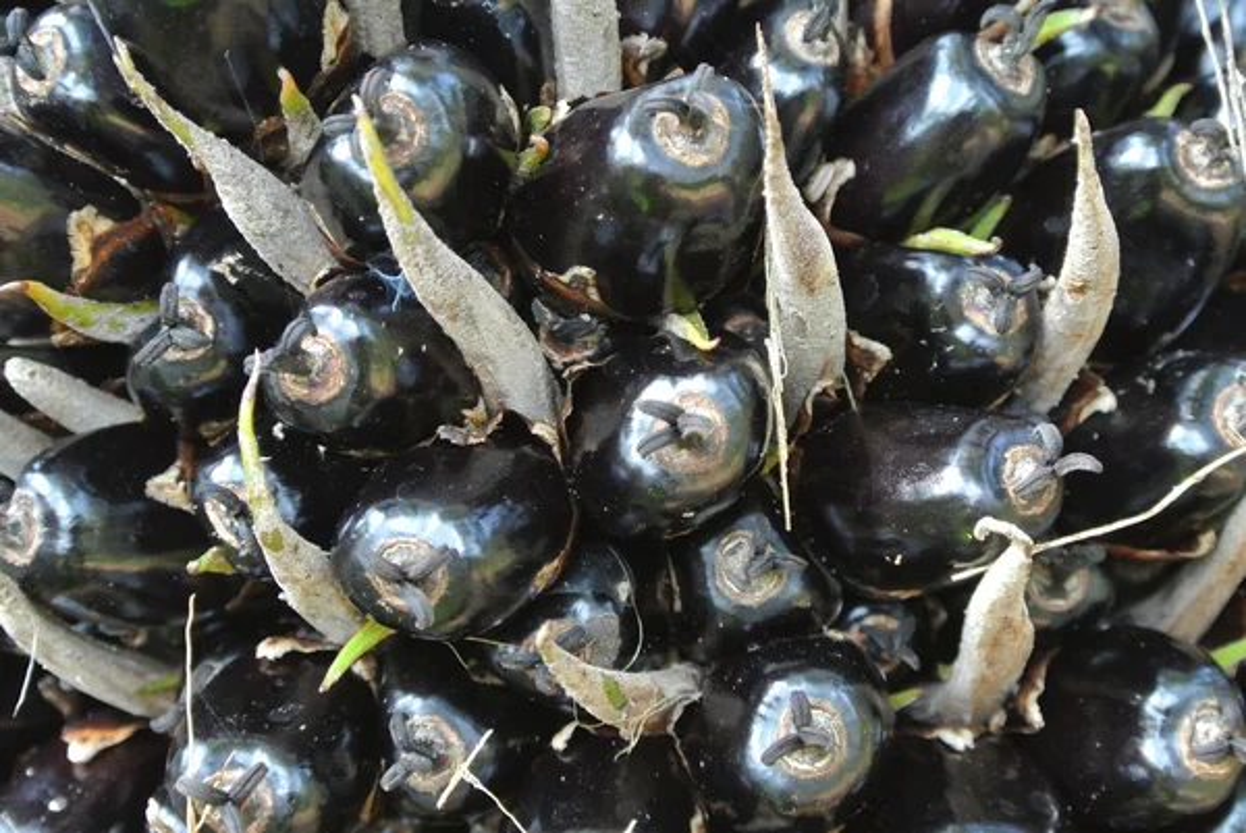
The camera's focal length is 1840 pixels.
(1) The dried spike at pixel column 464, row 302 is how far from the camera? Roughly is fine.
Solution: 24 centimetres
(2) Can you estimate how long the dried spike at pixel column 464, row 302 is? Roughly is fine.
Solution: 5 centimetres
